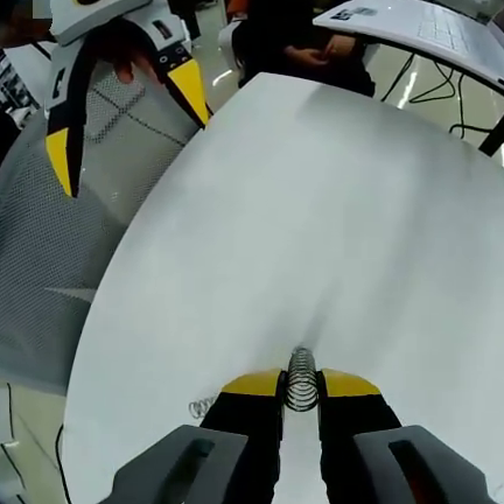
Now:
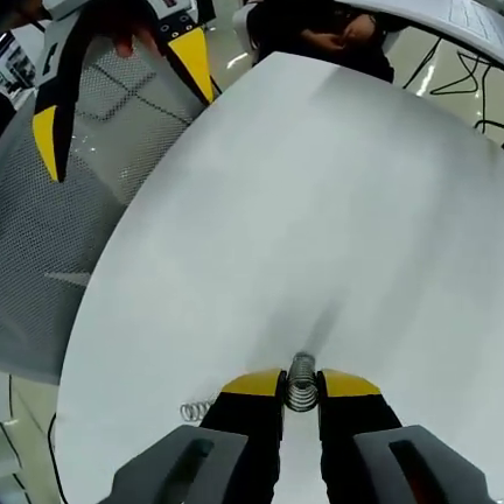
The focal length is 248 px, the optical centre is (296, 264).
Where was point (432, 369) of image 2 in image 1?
[423, 361]
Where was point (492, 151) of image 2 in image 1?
[469, 153]
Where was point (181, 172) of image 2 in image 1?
[178, 190]
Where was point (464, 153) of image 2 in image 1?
[443, 158]
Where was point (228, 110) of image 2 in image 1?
[219, 130]
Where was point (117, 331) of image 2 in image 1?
[122, 342]
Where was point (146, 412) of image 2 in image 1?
[153, 418]
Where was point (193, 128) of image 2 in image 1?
[187, 149]
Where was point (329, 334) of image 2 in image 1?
[323, 333]
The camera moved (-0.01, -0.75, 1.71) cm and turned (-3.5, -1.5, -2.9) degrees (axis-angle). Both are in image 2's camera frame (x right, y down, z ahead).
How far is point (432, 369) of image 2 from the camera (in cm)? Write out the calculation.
In image 1: (423, 361)
Lens distortion: too large to triangulate
Depth by eye ≈ 17.3 cm
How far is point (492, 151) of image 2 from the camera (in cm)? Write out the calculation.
In image 1: (469, 153)
Lens distortion: too large to triangulate
Depth by eye ≈ 22.7 cm
